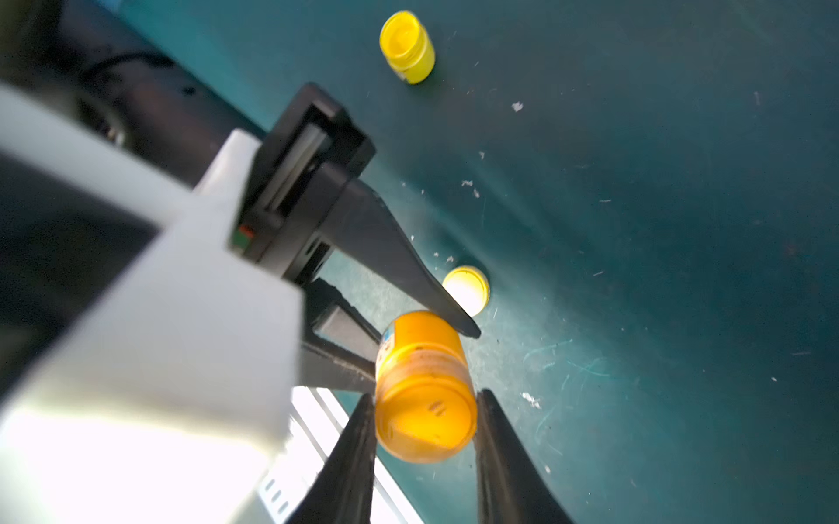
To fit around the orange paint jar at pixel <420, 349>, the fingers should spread 2.9 cm.
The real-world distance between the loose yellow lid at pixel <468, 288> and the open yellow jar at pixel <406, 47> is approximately 16.4 cm.
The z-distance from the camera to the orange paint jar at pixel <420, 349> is 9.5 cm.
